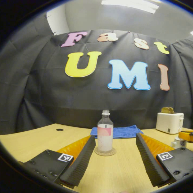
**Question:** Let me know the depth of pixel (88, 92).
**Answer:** 69.6 cm

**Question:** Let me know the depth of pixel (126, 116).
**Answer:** 63.3 cm

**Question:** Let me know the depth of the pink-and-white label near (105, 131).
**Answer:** 29.6 cm

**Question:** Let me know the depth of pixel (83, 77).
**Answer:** 72.7 cm

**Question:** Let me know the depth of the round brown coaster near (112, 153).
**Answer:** 27.7 cm

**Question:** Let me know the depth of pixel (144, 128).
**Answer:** 59.9 cm

